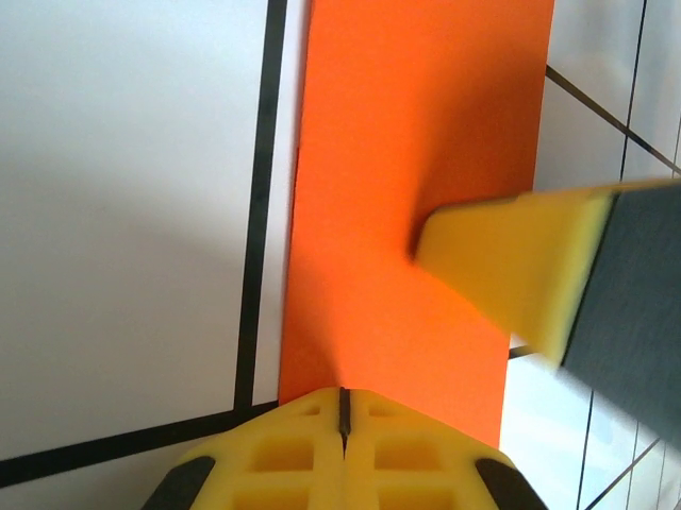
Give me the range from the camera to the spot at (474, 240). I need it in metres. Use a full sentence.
In this image, the depth of the spot at (474, 240) is roughly 0.094m.

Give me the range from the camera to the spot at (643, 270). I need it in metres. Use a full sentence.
In this image, the depth of the spot at (643, 270) is roughly 0.075m.

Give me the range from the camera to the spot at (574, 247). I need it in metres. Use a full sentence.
In this image, the depth of the spot at (574, 247) is roughly 0.077m.

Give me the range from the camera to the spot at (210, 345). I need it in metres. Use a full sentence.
In this image, the depth of the spot at (210, 345) is roughly 0.075m.

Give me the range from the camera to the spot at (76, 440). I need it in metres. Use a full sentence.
In this image, the depth of the spot at (76, 440) is roughly 0.063m.

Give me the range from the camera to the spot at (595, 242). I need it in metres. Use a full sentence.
In this image, the depth of the spot at (595, 242) is roughly 0.077m.

